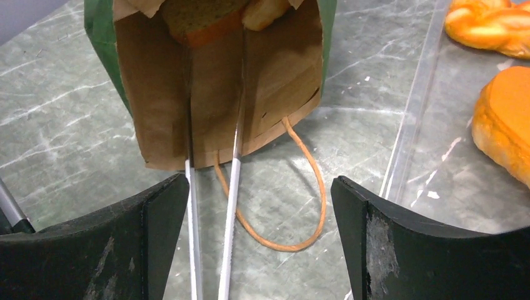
Which direction and how far sideways to align the fingertips with the braided loaf at pixel (486,23)? Right 0.219 meters
What's the left-right separation from the fingertips to the tan loop handle at pixel (285,248)? Right 0.019 meters
sideways move needed to align with the paper bag at pixel (299,59)? Right 0.033 meters
